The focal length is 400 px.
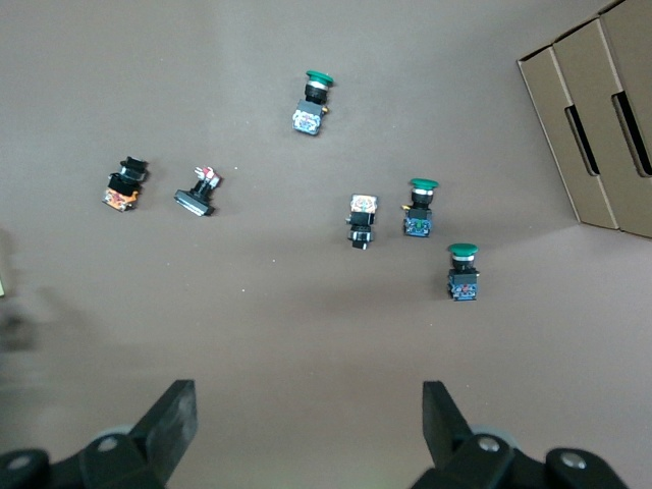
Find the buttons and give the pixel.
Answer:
(413, 210)

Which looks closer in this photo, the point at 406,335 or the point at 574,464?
the point at 574,464

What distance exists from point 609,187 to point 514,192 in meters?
0.12

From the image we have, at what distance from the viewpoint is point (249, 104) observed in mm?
552

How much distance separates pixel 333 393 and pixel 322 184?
0.33m

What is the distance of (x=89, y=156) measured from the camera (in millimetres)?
577

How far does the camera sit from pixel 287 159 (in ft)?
1.85

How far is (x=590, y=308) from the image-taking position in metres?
0.59

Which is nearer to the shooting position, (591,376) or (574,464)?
(574,464)

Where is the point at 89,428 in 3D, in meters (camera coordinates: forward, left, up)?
(0.670, 0.411, -0.313)

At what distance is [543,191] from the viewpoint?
21.90 inches

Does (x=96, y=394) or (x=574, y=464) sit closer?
(x=574, y=464)

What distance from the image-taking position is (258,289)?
605mm

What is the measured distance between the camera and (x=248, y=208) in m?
0.58

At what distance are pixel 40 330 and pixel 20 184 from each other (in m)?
0.24

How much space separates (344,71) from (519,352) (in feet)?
1.61

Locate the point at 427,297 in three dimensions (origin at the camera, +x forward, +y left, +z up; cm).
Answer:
(59.5, -14.9, -7.8)

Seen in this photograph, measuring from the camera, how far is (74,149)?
1.889 ft
